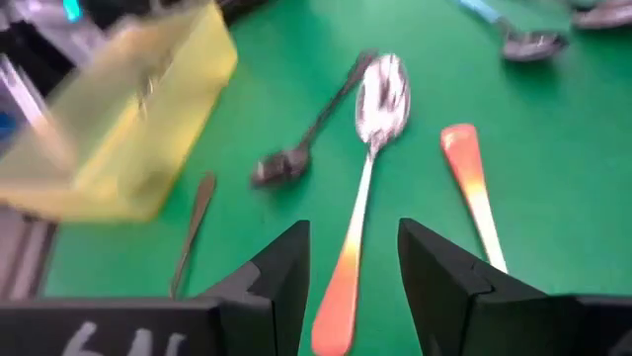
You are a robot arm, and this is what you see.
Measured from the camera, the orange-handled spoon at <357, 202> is 207 millimetres away.
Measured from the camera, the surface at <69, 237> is 317 millimetres away.
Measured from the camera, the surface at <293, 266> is 73 millimetres away.
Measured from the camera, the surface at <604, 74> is 203 millimetres away.
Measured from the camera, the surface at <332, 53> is 327 millimetres away.
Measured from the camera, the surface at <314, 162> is 248 millimetres away.
